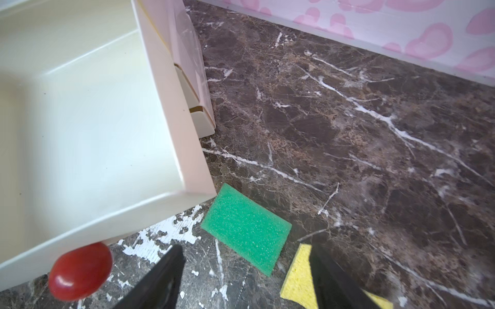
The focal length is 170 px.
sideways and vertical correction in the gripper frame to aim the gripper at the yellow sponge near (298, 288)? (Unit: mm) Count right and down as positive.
63, 142
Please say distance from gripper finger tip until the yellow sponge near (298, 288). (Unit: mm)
166
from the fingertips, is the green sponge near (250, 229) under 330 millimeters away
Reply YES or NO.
YES
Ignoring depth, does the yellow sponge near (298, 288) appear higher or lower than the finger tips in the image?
lower
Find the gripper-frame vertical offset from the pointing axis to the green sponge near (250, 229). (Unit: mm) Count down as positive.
107
